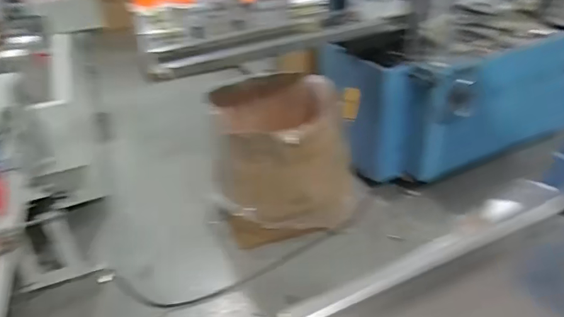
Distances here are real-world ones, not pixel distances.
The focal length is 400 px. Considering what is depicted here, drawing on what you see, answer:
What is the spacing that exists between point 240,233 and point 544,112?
1475 mm

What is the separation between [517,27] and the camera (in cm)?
225.5

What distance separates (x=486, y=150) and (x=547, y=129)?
0.926ft

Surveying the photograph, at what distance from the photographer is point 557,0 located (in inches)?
85.34

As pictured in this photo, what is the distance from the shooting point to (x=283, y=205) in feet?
5.870

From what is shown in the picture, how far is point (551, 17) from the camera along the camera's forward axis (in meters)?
2.176

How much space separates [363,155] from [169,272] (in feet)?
3.797

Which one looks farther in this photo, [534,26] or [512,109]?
[534,26]

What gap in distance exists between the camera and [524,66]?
188.5 centimetres

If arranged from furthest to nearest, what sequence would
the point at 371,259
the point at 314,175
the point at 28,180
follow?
the point at 371,259, the point at 314,175, the point at 28,180

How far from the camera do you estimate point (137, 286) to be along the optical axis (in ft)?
6.205

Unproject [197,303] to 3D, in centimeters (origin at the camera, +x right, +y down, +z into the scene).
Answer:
(-36.8, 63.5, 176.7)

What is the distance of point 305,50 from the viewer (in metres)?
2.431

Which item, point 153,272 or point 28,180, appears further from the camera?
point 153,272

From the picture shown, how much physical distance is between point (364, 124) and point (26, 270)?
1.744 metres

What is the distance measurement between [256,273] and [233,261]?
0.153 metres

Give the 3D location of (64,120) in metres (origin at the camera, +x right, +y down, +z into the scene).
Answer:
(-0.973, -0.170, 1.808)

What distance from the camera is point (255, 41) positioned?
246.4 cm

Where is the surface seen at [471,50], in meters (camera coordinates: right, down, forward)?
(0.953, -0.542, 2.028)

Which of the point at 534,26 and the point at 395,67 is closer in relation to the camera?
the point at 395,67

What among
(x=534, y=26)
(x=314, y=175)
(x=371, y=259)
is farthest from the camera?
(x=534, y=26)

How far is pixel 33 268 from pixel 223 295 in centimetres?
87.2

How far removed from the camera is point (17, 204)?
51.82 inches
